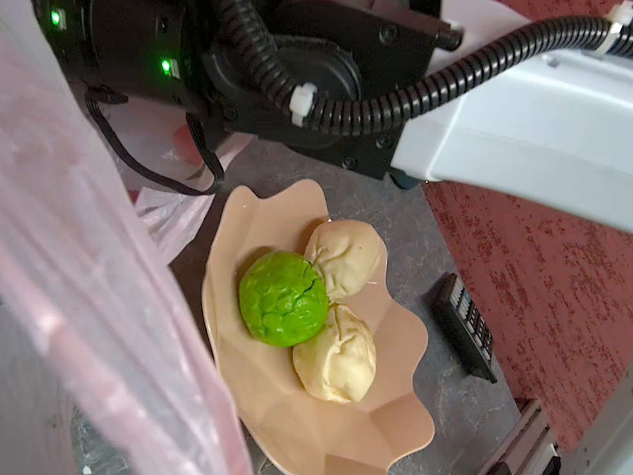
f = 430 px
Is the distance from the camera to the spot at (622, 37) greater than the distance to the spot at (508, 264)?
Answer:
no
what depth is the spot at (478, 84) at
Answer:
roughly 16.4 cm
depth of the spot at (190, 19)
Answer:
roughly 17.7 cm
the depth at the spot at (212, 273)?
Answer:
roughly 31.6 cm
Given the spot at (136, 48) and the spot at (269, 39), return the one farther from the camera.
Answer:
the spot at (136, 48)
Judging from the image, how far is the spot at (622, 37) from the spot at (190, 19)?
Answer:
roughly 16.0 cm
